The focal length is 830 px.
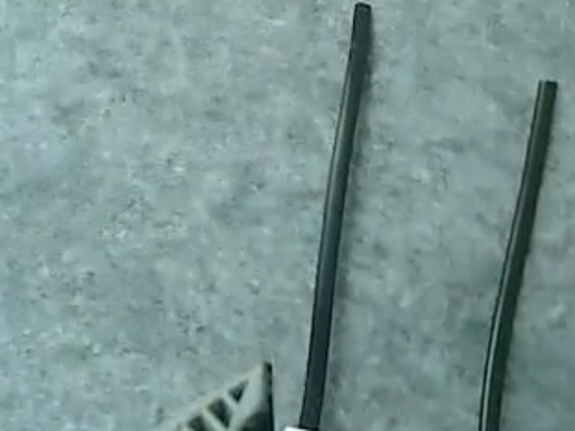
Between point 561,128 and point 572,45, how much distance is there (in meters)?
0.027

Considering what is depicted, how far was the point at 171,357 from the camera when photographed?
9.17 inches

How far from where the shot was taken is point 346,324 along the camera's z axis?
23.0 cm

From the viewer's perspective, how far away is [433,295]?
0.753 feet

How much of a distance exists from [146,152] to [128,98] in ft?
0.061

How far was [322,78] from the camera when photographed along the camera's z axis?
0.828ft

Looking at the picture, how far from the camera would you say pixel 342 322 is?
0.756ft

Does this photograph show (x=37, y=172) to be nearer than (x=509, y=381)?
No

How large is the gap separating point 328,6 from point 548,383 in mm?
130

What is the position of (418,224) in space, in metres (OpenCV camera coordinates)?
(0.038, 0.003, 0.236)

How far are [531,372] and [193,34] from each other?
0.467 feet

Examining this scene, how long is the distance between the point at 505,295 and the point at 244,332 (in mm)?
73

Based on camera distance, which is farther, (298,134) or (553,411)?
(298,134)

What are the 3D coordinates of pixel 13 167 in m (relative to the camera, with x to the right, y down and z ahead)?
(-0.080, -0.014, 0.254)

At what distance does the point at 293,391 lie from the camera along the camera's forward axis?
0.743ft

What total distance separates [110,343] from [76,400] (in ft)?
0.057

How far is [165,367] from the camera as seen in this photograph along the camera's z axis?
0.232 metres

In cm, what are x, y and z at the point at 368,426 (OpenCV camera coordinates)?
(2.2, 5.7, 22.1)

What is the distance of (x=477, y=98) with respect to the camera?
24.5cm

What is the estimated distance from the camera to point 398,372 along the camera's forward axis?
0.225 metres
